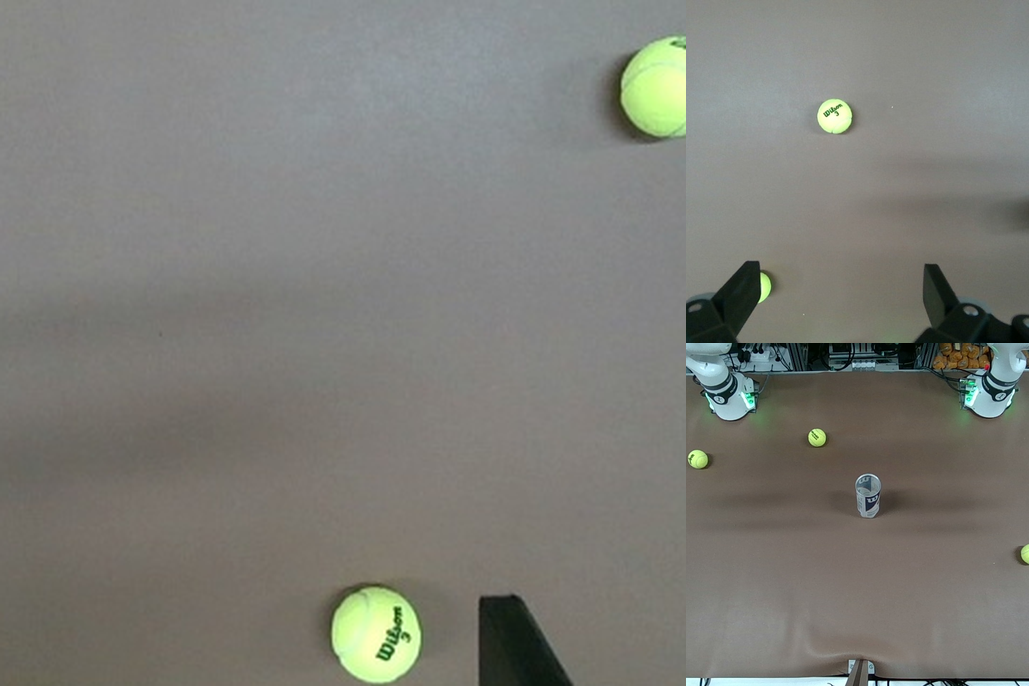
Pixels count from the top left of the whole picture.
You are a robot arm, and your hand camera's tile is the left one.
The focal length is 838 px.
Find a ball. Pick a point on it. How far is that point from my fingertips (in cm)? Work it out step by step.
Where the fingertips would meet: pixel (234, 609), depth ≈ 16.4 cm
Ball: pixel (376, 633), depth ≈ 61.1 cm
Forward = object depth - fingertip depth = 61.1 - 16.4 = 44.7 cm
Right of the fingertips ≈ 7.5 cm
Down from the fingertips ≈ 18.1 cm
Straight-line distance = √(forward² + right² + down²) = √(44.7² + 7.5² + 18.1²) = 48.8 cm
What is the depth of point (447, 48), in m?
0.596
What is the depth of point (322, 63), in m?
0.599
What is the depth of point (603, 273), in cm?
62.1
